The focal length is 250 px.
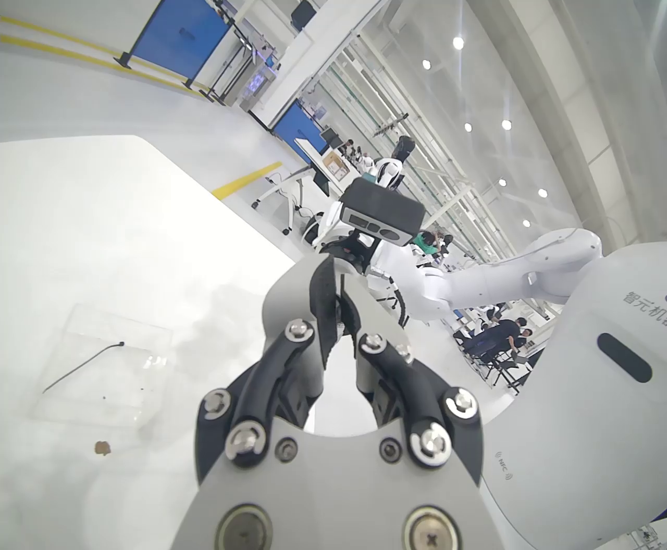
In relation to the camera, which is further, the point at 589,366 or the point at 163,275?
the point at 163,275

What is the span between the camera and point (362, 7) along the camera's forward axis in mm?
3659

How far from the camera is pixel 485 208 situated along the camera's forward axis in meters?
5.701

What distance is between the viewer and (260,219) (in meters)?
2.508

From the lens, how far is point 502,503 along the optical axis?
0.326 m

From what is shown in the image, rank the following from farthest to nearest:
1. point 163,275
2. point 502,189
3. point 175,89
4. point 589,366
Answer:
1. point 502,189
2. point 175,89
3. point 163,275
4. point 589,366

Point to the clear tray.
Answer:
(131, 387)

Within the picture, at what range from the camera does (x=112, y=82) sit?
2053 mm

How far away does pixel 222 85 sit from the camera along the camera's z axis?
4036 mm

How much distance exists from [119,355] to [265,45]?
221.07 inches

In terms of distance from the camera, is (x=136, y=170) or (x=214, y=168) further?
(x=214, y=168)

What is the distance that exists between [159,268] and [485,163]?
6.366 meters

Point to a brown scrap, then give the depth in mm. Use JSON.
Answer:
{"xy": [102, 448], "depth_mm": 201}

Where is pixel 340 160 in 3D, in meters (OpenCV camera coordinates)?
(0.016, -1.132, 2.439)

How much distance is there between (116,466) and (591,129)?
5738 millimetres

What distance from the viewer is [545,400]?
0.339 metres

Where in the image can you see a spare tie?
[87,363]

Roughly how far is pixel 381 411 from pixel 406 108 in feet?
20.823

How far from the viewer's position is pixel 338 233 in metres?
0.309

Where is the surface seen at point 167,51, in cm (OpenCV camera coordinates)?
(-203.6, -266.1, 272.6)
